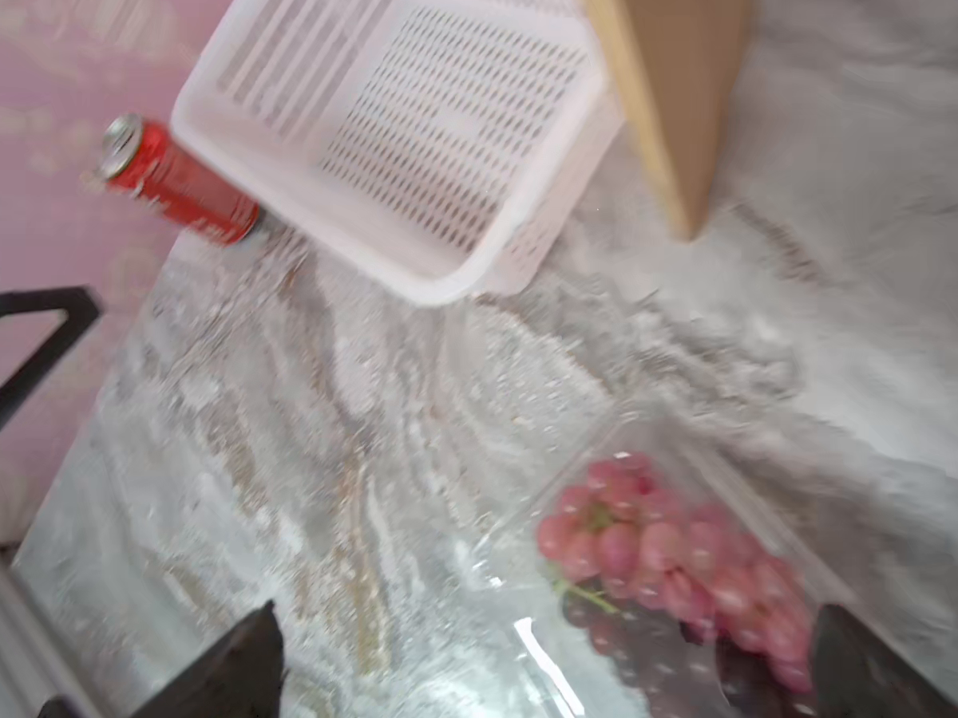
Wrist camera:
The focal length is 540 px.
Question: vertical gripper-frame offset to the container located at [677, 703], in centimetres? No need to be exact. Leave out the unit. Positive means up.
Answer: -14

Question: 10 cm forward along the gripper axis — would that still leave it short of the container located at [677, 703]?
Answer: No

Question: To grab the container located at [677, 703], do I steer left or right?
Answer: right

